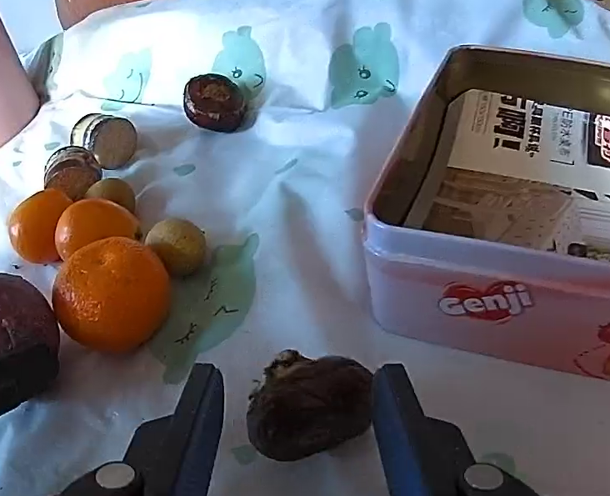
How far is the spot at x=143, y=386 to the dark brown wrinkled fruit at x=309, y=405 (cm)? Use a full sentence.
Measured in 3D, the distance from the spot at x=143, y=386 to the dark brown wrinkled fruit at x=309, y=405 is 7.5 cm.
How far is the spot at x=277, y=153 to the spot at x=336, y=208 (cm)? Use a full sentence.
Measured in 3D, the distance from the spot at x=277, y=153 to the spot at x=336, y=208 is 7.0 cm.
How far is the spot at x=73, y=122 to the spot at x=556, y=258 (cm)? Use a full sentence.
Measured in 3D, the distance from the spot at x=73, y=122 to the spot at x=556, y=258 is 34.7 cm.
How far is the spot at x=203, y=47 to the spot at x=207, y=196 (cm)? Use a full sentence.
Measured in 3D, the distance from the spot at x=203, y=47 to the spot at x=207, y=196 is 14.2 cm.
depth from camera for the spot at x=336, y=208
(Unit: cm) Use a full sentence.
The depth of the spot at x=336, y=208 is 22.3 cm.
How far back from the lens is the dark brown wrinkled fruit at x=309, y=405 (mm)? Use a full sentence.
The dark brown wrinkled fruit at x=309, y=405 lies at roughly 132 mm from the camera.
